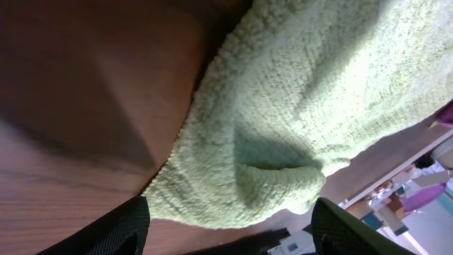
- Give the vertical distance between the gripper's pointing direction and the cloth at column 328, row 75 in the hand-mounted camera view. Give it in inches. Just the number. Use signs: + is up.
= 1.8
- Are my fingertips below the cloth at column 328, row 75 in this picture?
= yes
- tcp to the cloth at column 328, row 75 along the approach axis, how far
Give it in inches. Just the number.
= 1.7
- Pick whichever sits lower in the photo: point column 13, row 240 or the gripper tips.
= point column 13, row 240
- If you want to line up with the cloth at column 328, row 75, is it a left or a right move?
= right
